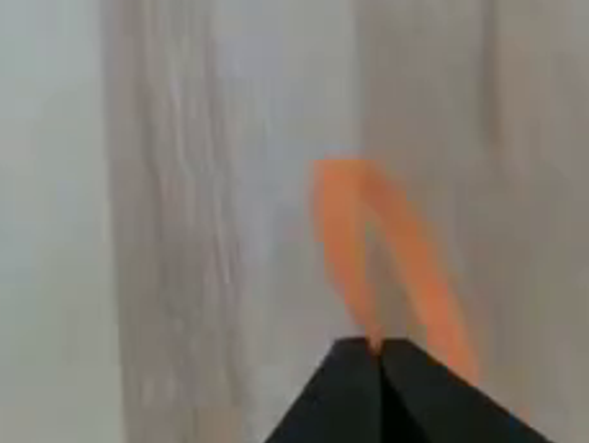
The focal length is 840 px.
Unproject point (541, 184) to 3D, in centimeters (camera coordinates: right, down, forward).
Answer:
(4.5, -0.7, 15.4)

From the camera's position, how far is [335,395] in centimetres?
8.7

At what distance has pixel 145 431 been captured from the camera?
15.6 centimetres

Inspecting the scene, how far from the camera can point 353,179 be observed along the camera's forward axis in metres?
0.153

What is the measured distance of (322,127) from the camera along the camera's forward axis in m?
0.153

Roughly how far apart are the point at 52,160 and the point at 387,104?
0.062m

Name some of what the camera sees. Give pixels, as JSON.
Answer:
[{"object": "orange rubber band", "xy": [384, 258]}]

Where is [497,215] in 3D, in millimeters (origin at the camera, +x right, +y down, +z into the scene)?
(37, -1, 154)

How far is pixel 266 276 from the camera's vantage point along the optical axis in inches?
6.07

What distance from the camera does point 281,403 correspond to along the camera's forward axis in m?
0.156

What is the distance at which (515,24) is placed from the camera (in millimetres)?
152

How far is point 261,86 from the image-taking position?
0.500 ft

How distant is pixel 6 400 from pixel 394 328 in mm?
74
